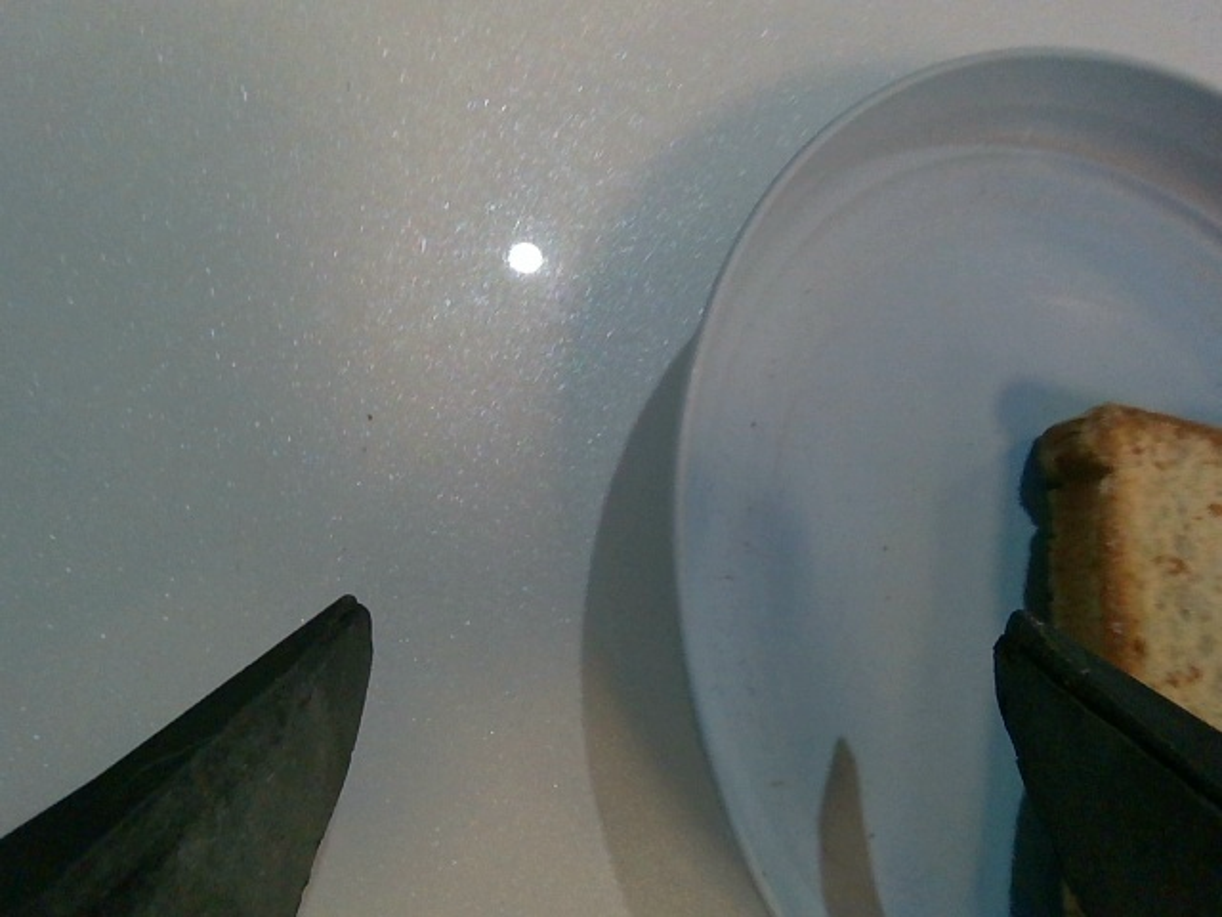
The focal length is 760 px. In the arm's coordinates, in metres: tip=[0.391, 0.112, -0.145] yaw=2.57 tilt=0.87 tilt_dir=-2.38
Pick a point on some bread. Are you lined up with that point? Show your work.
Bread: at (1146, 554)
Spot straight below the gripper: (598, 649)
Offset right in the picture ≈ 0.089 m
Offset up in the picture ≈ 0.017 m
Picture right, in the arm's axes = (cos(yaw), sin(yaw)) = (cos(2.57), sin(2.57)) = (-0.841, 0.541)
Picture up, in the arm's axes = (-sin(yaw), cos(yaw)) = (-0.541, -0.841)
Move = offset right × picture right + offset up × picture up = 0.089 × (-0.841, 0.541) + 0.017 × (-0.541, -0.841) = (-0.084, 0.034) m
New position = tip + move = (0.391, 0.112) + (-0.084, 0.034) = (0.307, 0.146) m
Distance to move = √((-0.084)² + 0.034²) = 0.091 m
Lined up (within 0.02 m)? 0.091 ≥ 0.02, so no
